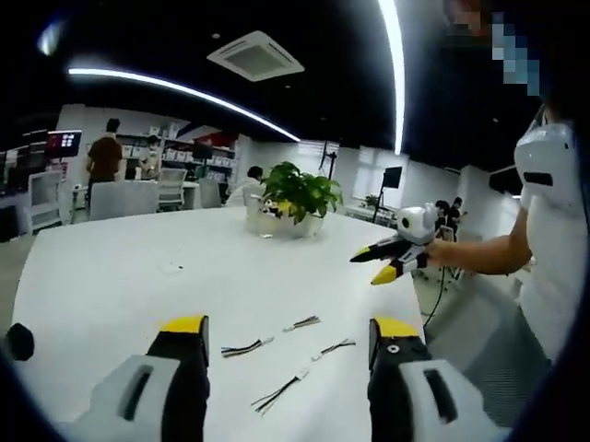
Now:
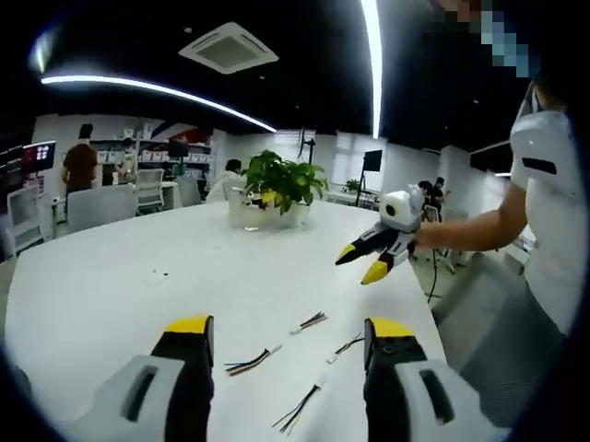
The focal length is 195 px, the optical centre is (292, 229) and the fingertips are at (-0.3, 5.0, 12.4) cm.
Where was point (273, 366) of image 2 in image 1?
[263, 355]
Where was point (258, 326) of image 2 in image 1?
[256, 320]
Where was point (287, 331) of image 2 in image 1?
[280, 328]
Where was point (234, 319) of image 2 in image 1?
[236, 312]
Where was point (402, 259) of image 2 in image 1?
[410, 268]
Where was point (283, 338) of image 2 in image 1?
[276, 333]
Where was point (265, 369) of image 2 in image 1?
[256, 356]
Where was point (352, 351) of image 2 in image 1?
[338, 353]
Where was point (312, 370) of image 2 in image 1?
[296, 363]
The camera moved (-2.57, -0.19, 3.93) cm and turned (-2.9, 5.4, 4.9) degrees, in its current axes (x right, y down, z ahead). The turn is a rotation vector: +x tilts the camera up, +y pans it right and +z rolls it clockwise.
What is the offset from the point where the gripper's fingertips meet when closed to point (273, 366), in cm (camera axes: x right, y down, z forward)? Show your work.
Same point in image 1: (263, 355)
Lens distortion: too large to triangulate
Depth ~ 20.7 cm
Right of the camera ~ -2.5 cm
Down from the camera ~ 18.0 cm
From the fingertips = (right, down, depth) - fingertips = (-2.5, 18.0, 20.7) - (-0.3, 5.0, 12.4) = (-2.2, 13.0, 8.3) cm
Would closing now pinch that exact spot? no
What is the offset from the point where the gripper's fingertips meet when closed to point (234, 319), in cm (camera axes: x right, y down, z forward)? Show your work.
Same point in image 1: (236, 312)
Lens distortion: too large to triangulate
Depth ~ 28.7 cm
Right of the camera ~ -9.5 cm
Down from the camera ~ 15.0 cm
From the fingertips = (right, down, depth) - fingertips = (-9.5, 15.0, 28.7) - (-0.3, 5.0, 12.4) = (-9.2, 10.0, 16.3) cm
Would closing now pinch that exact spot? no
